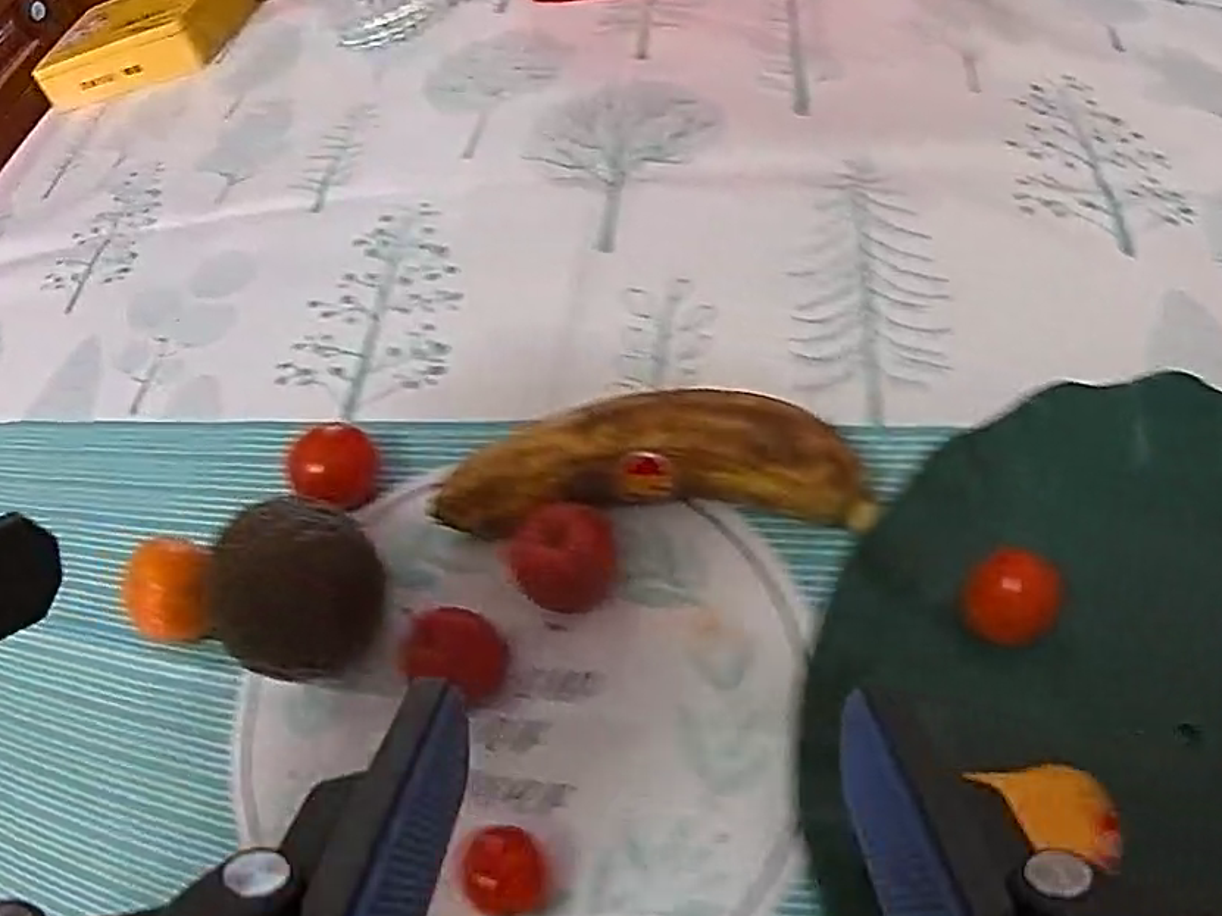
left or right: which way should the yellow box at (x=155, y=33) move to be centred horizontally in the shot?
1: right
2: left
1
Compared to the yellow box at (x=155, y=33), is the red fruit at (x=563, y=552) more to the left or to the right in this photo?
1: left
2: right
2
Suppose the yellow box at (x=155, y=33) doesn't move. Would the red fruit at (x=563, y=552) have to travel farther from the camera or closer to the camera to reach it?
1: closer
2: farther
2
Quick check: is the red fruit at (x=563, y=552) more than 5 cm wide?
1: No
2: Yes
1
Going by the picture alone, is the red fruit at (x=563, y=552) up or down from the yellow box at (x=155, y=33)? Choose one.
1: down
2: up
1
